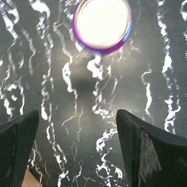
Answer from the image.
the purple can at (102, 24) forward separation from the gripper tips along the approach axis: 0.069 m
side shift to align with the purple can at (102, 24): right 0.026 m
